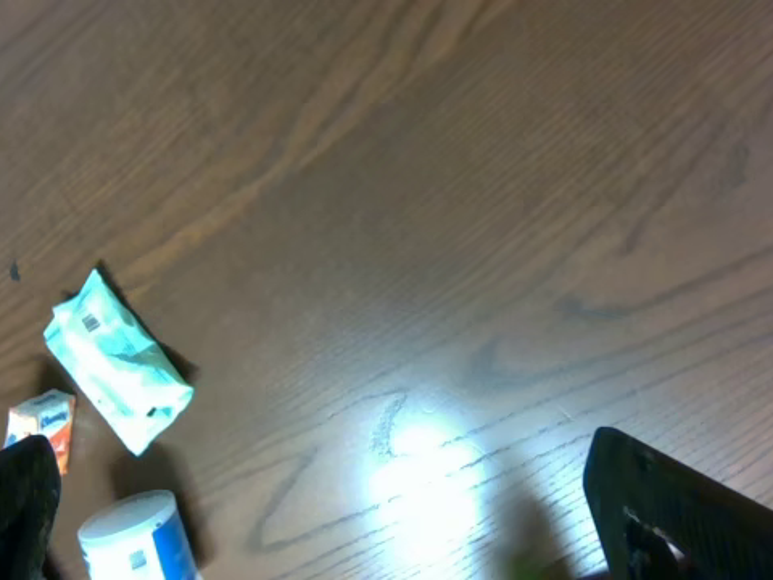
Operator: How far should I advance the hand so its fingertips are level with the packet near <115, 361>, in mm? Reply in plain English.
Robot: The approach-axis offset between the TCP and the packet near <115, 361> is 276 mm.
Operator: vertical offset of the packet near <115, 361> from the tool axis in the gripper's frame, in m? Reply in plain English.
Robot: For the arm to point straight at the packet near <115, 361>, its up/down shift in the gripper's frame is 0.152 m down.
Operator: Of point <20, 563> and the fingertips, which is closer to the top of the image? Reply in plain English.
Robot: The fingertips are nearer the top of the image than point <20, 563>.
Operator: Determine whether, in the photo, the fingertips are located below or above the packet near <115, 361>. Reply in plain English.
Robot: The fingertips appear below the packet near <115, 361> in the photo.
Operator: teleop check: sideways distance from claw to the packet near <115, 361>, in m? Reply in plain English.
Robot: For the fingers to line up with the packet near <115, 361>, the hand should shift 0.157 m left.
